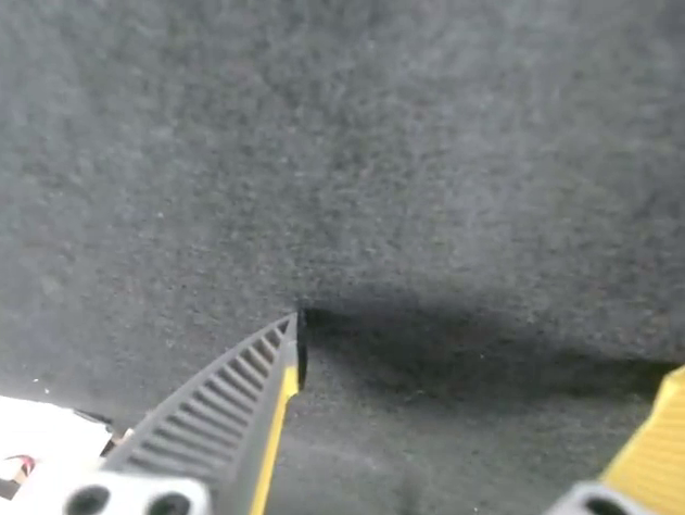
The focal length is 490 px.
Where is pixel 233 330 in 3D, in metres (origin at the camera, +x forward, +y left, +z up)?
(0.175, 0.039, -0.026)

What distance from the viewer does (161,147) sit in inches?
4.69

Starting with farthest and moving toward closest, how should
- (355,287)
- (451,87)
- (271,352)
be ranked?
(355,287)
(271,352)
(451,87)

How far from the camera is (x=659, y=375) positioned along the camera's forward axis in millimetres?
130

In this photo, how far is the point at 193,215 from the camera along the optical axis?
0.135 meters

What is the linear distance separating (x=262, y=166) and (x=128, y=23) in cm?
3.9

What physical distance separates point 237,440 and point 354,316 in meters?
0.070

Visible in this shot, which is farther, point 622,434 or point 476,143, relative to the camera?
point 622,434

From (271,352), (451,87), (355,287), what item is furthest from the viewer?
(355,287)

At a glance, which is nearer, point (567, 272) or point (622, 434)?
point (567, 272)

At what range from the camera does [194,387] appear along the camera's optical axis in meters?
0.094

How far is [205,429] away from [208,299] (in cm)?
8.4

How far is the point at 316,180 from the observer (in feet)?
0.373

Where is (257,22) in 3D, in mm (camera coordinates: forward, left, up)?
(89, 15, 43)

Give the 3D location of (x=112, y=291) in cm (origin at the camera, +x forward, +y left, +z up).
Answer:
(17.9, 8.4, -1.2)

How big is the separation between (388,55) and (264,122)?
31 mm

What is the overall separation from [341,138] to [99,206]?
0.083m

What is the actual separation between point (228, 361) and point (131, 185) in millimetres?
61

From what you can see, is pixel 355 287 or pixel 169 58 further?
pixel 355 287

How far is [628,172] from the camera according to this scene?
0.092 metres

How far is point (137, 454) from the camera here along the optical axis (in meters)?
0.079

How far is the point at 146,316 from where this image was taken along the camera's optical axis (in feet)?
0.609

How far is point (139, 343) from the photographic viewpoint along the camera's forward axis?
8.07 inches
